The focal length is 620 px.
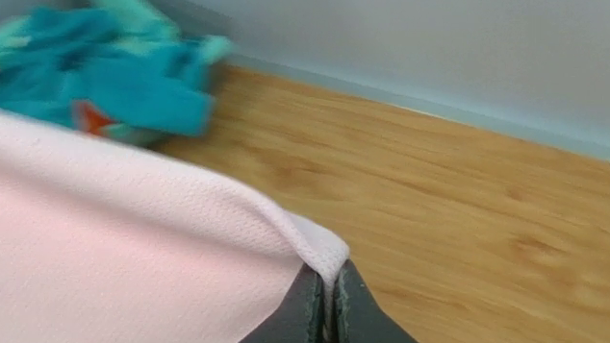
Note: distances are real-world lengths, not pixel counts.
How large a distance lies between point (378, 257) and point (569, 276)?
0.690 feet

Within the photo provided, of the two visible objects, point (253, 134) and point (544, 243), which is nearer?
point (544, 243)

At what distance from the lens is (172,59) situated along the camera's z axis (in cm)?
81.1

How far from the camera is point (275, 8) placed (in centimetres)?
86.1

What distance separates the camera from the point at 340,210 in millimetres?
755

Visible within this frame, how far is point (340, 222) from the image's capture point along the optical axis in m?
0.745

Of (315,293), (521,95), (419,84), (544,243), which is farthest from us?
(419,84)

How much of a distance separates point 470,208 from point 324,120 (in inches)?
9.34

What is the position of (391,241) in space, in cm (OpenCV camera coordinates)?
(10.1, 8.2, 72.0)

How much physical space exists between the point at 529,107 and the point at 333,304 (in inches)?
28.26

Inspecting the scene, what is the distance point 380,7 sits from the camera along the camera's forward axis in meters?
0.766

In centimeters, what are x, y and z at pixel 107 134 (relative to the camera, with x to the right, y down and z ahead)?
(-24.5, -4.6, 78.5)

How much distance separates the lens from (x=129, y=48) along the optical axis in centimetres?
87.9

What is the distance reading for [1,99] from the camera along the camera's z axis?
84.8 centimetres

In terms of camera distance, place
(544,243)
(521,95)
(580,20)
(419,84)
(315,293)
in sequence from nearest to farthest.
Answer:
(315,293), (580,20), (544,243), (521,95), (419,84)

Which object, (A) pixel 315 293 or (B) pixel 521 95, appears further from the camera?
(B) pixel 521 95

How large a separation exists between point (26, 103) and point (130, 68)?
145 mm

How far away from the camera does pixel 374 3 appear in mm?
766

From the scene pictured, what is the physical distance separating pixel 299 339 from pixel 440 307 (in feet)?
1.970

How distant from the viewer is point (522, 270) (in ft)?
2.207

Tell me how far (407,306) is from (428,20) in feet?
1.116

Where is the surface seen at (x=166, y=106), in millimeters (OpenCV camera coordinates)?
(-167, -79, 768)

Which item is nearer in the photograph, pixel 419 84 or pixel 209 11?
pixel 419 84
